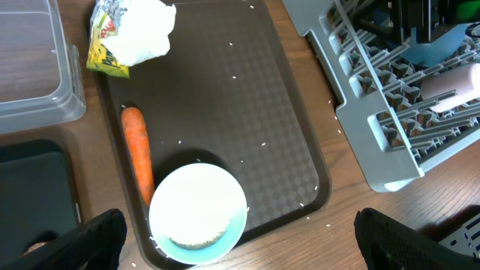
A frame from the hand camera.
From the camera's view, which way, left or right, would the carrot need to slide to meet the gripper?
Right
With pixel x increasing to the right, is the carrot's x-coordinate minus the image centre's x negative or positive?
Negative
